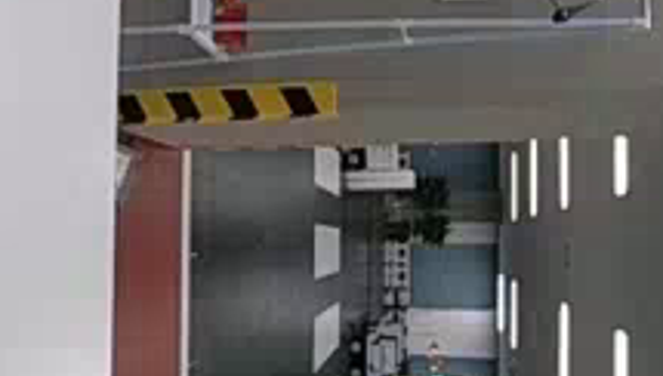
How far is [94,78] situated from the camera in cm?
50.9

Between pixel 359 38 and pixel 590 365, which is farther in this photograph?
pixel 590 365

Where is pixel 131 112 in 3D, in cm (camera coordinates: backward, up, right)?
(-216.3, 25.2, -66.8)

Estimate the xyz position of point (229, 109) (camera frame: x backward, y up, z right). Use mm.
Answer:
(-2118, 249, -329)

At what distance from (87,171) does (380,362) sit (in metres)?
9.206

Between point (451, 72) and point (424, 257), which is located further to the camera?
point (424, 257)

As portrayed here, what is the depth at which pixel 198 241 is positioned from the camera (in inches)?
132.07

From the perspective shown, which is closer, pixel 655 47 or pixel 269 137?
pixel 655 47

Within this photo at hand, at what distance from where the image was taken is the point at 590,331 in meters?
7.384

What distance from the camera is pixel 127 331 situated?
2508mm

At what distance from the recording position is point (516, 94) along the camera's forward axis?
6.507ft

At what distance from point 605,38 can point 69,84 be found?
5.790 feet

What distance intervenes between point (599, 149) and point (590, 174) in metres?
0.423

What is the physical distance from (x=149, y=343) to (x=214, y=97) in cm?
118.7

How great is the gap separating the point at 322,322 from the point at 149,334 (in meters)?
4.484

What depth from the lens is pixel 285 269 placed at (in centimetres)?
539.9

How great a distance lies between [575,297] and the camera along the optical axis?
8.028m

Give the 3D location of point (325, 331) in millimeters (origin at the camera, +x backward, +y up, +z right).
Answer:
(-7367, -1583, -89)

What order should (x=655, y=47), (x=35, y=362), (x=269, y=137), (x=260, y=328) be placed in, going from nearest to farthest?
(x=35, y=362)
(x=655, y=47)
(x=269, y=137)
(x=260, y=328)

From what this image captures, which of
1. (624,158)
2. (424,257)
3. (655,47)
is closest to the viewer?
(655,47)

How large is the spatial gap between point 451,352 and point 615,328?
7167mm

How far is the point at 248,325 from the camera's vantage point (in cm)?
426.5

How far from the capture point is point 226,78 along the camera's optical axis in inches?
81.89
